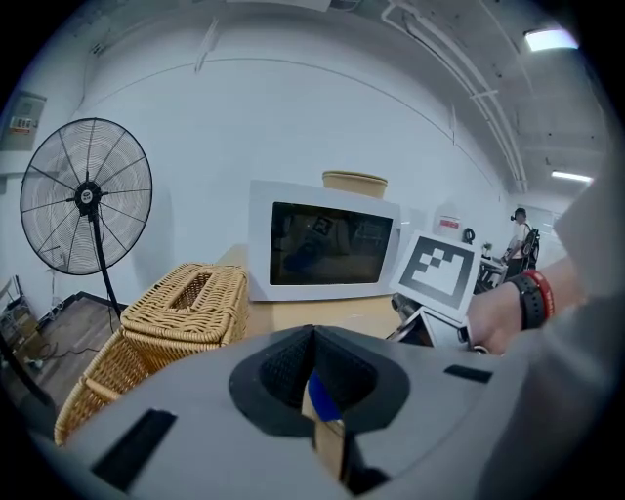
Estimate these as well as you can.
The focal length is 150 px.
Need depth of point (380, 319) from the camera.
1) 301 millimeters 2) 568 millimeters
1
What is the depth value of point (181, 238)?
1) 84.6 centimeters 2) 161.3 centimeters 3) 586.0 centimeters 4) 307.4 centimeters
1
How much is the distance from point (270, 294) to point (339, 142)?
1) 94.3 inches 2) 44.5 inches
2
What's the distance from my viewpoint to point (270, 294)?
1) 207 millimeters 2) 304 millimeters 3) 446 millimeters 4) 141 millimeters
2
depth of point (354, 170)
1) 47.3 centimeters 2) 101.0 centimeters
2
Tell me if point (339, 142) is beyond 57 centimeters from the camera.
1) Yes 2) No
1
